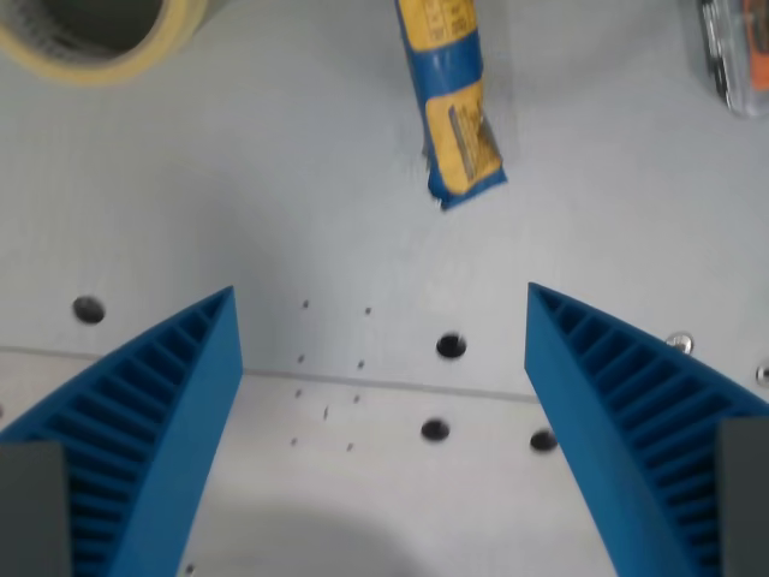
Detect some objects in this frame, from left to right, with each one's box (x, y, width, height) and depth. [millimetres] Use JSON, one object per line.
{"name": "masking tape roll", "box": [0, 0, 209, 87], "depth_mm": 321}
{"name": "blue and yellow wrapper", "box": [395, 0, 111, 209], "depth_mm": 327}
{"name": "metal screw", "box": [666, 332, 29, 23], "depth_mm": 435}

